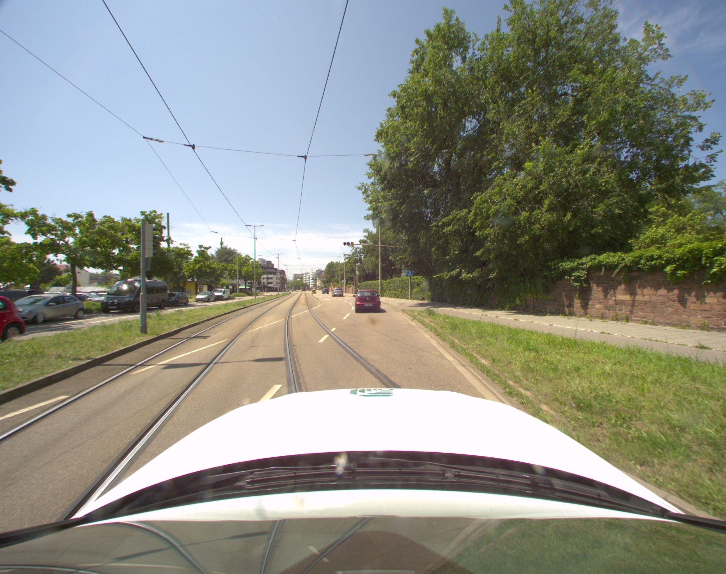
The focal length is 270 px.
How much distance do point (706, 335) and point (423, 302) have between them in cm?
1667

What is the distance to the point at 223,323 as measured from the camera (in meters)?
13.2

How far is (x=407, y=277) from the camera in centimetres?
3043

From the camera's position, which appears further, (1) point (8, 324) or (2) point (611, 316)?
(2) point (611, 316)

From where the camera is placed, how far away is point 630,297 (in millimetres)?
9534

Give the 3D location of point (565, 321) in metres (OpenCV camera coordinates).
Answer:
(7.66, 1.36, 10.51)

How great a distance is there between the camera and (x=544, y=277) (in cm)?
1263

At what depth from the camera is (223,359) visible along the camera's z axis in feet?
20.3

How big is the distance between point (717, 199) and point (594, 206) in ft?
230

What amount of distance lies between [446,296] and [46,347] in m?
20.0

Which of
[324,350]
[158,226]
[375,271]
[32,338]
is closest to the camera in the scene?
[324,350]

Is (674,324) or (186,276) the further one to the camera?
(186,276)

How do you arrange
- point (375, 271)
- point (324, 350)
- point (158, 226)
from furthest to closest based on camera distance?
1. point (375, 271)
2. point (158, 226)
3. point (324, 350)

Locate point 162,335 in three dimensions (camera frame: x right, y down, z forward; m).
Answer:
(-6.75, 1.61, 8.91)

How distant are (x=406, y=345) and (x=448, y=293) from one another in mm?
14257

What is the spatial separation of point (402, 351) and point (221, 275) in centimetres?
4792

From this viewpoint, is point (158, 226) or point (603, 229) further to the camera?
point (158, 226)

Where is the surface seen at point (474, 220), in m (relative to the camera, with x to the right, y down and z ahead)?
(5.16, -3.10, 13.24)

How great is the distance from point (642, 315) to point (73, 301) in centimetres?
2801

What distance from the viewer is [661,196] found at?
12.0 meters

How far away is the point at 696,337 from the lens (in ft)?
22.8

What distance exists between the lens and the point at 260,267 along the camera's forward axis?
74839mm

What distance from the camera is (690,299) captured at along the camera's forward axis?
26.5 feet
